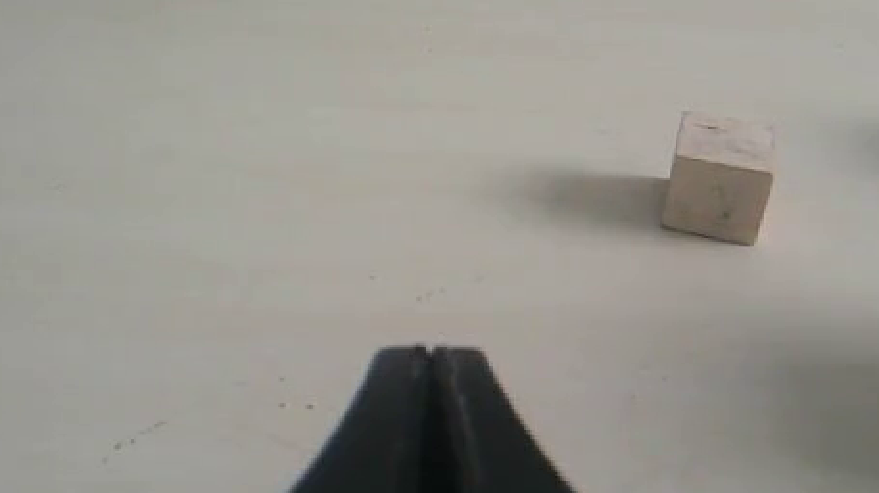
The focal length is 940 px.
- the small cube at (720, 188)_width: 1.5 in.
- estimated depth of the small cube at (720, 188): 15.7 in.
